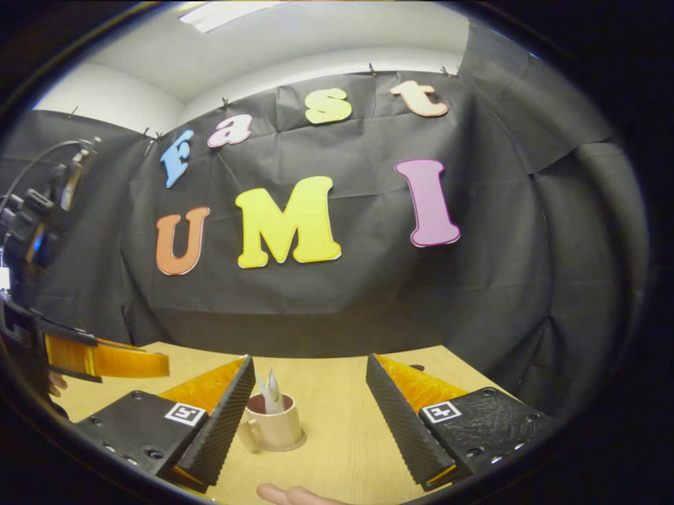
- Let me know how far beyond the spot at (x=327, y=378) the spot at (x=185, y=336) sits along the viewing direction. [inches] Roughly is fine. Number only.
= 7
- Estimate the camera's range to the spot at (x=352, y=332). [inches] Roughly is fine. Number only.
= 25
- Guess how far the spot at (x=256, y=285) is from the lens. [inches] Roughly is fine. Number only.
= 28
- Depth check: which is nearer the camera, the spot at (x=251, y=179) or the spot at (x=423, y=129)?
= spot at (x=423, y=129)
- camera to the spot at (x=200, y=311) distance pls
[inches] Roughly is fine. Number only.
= 27
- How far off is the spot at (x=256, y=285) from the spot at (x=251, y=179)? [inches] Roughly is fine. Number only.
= 18
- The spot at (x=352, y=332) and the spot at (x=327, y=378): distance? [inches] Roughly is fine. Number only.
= 7
